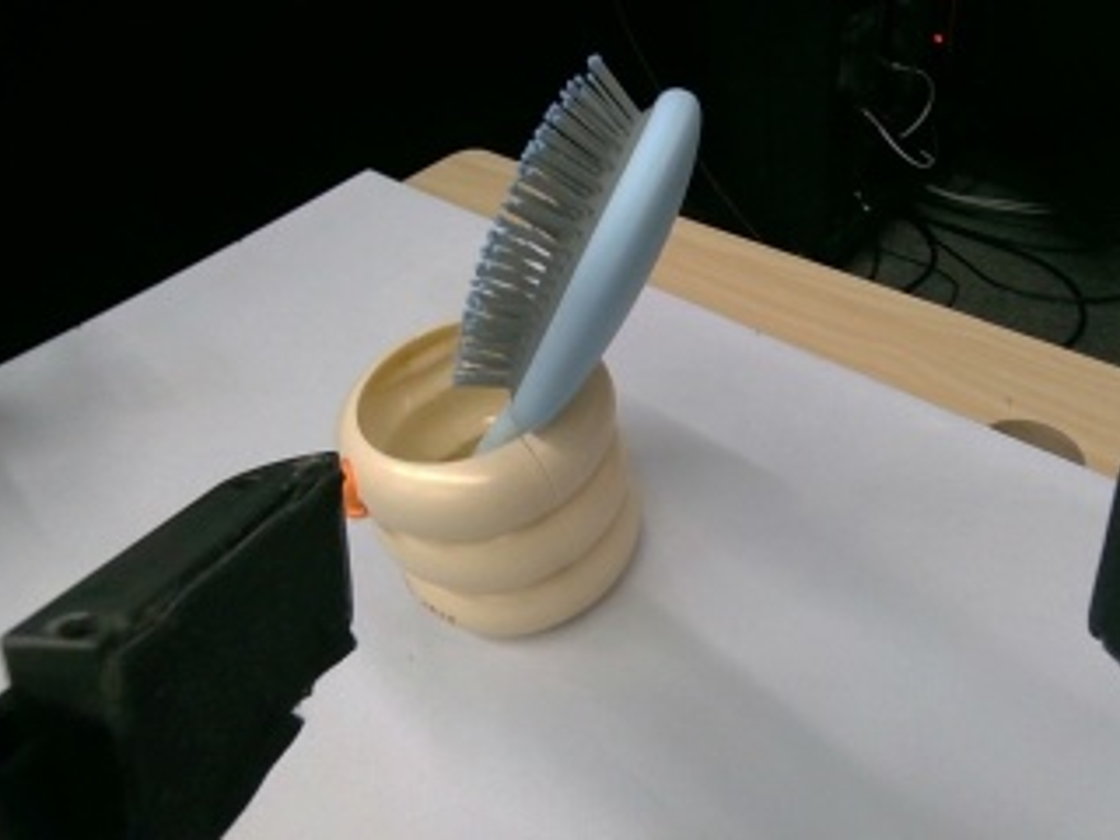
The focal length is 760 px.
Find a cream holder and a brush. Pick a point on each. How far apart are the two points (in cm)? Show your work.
Cream holder: pixel (505, 523), depth ≈ 25.5 cm
Brush: pixel (589, 208), depth ≈ 18.2 cm
Gap across the image ≈ 9.1 cm
Depth gap = 25.5 − 18.2 = 7.3 cm
Straight-line distance = √(gap across the image² + depth gap²) = √(9.1² + 7.3²) = 11.7 cm
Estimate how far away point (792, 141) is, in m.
1.378
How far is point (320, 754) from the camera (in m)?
0.286
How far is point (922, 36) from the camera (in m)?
1.525
